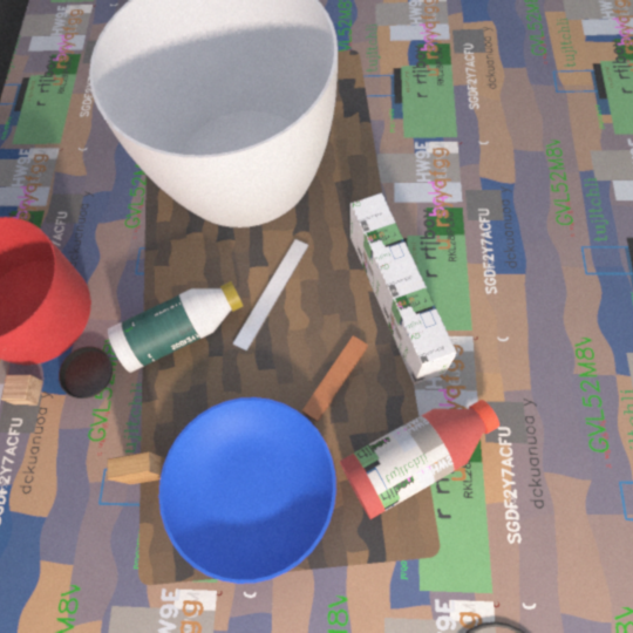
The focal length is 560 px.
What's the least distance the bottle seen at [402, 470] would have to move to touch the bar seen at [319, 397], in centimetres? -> 5.1 cm
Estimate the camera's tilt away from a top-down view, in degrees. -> 21 degrees
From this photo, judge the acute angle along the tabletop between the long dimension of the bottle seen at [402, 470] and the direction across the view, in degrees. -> 28 degrees
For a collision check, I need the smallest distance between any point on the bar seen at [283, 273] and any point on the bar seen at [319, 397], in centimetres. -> 8.9 cm
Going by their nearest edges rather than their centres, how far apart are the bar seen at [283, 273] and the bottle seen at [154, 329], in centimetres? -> 1.4 cm
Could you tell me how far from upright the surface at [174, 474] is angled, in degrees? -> 39 degrees
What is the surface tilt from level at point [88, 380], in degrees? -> 0 degrees
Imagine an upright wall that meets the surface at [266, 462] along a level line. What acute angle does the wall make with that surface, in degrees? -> 90 degrees
